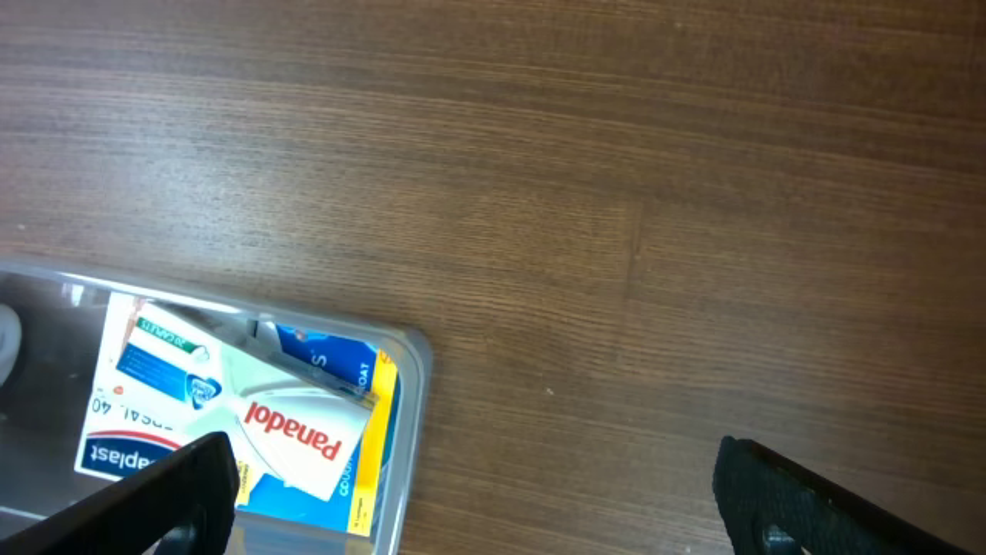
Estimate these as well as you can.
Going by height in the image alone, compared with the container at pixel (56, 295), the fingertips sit lower.
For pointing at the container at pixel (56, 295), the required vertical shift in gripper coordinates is down.
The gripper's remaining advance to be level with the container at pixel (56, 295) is 0.206 m.
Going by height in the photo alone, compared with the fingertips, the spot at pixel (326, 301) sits higher.
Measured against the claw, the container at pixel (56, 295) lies left.
